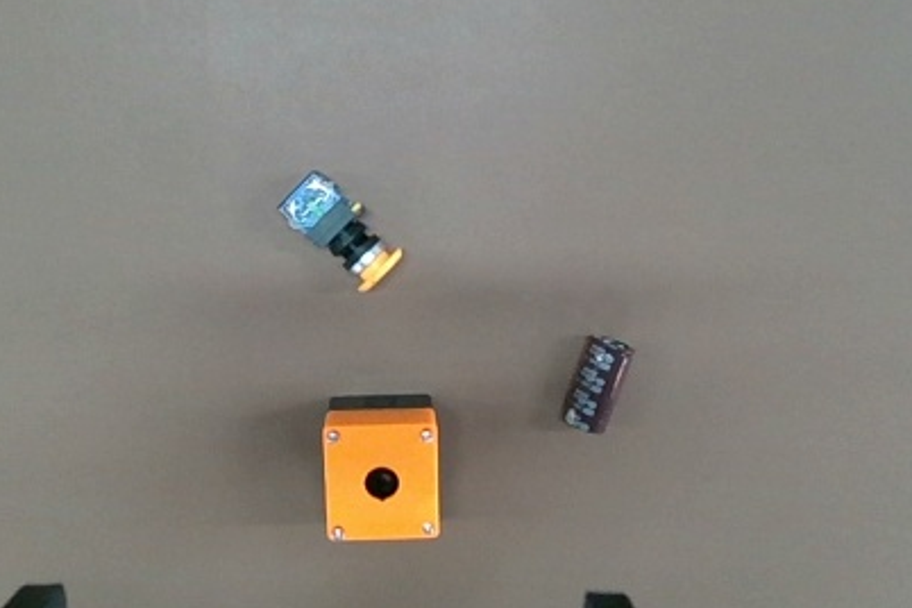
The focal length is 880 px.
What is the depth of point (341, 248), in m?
0.561
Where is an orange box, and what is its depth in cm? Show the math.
Position in the image: (377, 438)
Edges: (379, 398), (383, 538)
Apparent size = sqrt((383 - 379)^2 + (538 - 398)^2) = 140 px
Physical size ≈ 9.2 cm
Distance = focal length * physical size / apparent size = 880 * 9.2 / 140 = 57.8 cm
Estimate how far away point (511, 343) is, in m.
0.603
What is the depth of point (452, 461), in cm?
62.1
